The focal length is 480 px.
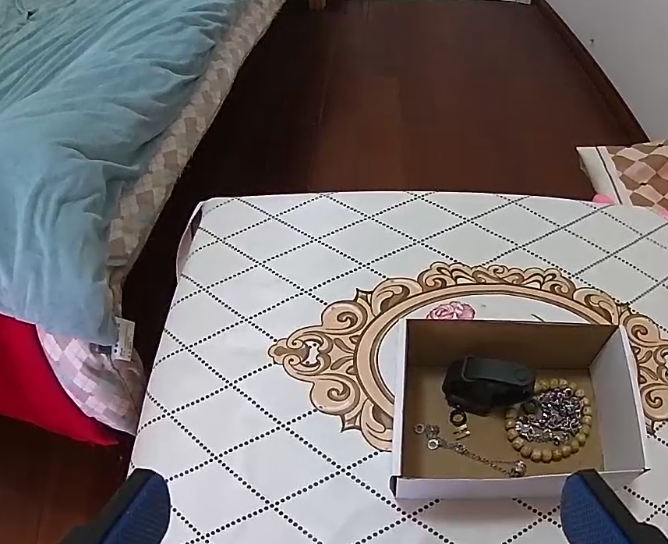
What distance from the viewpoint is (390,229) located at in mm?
502

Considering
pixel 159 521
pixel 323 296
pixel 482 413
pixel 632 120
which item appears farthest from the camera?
pixel 632 120

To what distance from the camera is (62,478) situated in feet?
2.62

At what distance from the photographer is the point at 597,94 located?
148.3cm

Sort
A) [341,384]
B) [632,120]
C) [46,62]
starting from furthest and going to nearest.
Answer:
1. [632,120]
2. [46,62]
3. [341,384]

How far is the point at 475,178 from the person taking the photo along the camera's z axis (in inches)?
47.87

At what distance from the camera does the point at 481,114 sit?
140.5cm

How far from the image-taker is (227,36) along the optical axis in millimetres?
895

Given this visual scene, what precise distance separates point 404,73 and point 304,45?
48.7cm

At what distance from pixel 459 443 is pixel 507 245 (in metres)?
0.22

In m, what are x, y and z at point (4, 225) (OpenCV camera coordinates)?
(-0.337, -0.059, 0.404)

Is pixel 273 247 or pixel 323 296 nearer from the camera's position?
pixel 323 296

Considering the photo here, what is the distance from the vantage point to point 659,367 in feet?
1.20

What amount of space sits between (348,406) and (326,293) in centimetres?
11.9

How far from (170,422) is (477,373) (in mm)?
262

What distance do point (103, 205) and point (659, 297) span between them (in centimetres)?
61.2

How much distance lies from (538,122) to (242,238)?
1.22 meters

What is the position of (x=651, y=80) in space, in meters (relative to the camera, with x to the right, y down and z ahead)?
(0.911, -0.602, 1.103)

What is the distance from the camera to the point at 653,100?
110.9 centimetres

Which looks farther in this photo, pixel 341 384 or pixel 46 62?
pixel 46 62

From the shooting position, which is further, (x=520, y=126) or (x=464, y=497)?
(x=520, y=126)

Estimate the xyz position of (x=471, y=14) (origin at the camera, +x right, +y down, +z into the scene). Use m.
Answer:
(0.620, -1.243, 1.975)

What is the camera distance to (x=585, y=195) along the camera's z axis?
1153mm
